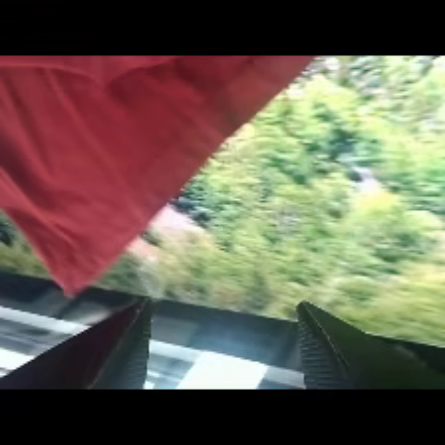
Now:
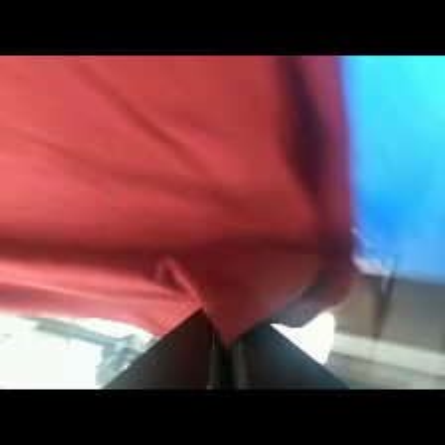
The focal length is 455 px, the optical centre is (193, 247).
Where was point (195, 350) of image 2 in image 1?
on the gripper
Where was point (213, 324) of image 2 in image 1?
on the gripper
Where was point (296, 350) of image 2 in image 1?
on the gripper
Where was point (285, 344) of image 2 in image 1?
on the gripper
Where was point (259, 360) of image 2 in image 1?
on the gripper
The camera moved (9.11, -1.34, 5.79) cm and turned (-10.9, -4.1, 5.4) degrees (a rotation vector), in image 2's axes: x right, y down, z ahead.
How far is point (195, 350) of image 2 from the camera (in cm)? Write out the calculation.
Same point in image 1: it moves with the camera, so can't triangulate
Depth: about 11.9 cm
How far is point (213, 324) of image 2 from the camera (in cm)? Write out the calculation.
Same point in image 1: it moves with the camera, so can't triangulate
Depth: about 14.3 cm
